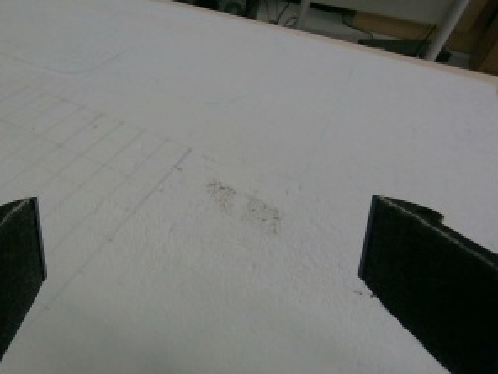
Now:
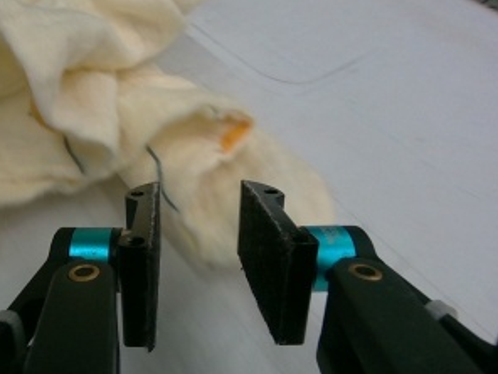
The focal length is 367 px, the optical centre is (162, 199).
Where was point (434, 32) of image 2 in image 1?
[174, 28]
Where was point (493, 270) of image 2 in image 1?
[194, 124]
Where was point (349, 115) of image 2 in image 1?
[117, 79]
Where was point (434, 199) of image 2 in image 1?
[166, 103]
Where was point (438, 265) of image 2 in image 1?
[164, 128]
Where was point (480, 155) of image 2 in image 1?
[194, 79]
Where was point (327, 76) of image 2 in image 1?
[104, 64]
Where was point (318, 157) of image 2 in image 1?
[98, 101]
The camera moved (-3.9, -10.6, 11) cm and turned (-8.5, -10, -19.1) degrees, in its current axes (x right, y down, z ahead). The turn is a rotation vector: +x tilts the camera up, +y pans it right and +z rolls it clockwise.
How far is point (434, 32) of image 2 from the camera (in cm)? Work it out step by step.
Match in image 1: (174, 28)
Lens distortion: small
With the camera's turn undone = (174, 28) rotated by (8.5, 10, 19.1) degrees = (315, -24)
Shift in x = 315 − 434 = -119 px
Pixels from centre = 315 − 162 = 153 px
Depth = (focal length × move right − pixels from centre × move ahead) / shift = (367 × (-3.9) − 153 × 11) / (-119) = (-1431.3 − 1683) / (-119) = -3114.3 / (-119) = 26.2 cm
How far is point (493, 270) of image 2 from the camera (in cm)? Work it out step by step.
Match in image 1: (194, 124)
Lens distortion: small
With the camera's turn undone = (194, 124) rotated by (8.5, 10, 19.1) degrees = (296, 89)
Shift in x = 296 − 493 = -197 px
Pixels from centre = 296 − 162 = 134 px
Depth = (focal length × move right − pixels from centre × move ahead) / shift = (367 × (-3.9) − 134 × 11) / (-197) = (-1431.3 − 1474) / (-197) = -2905.3 / (-197) = 14.7 cm
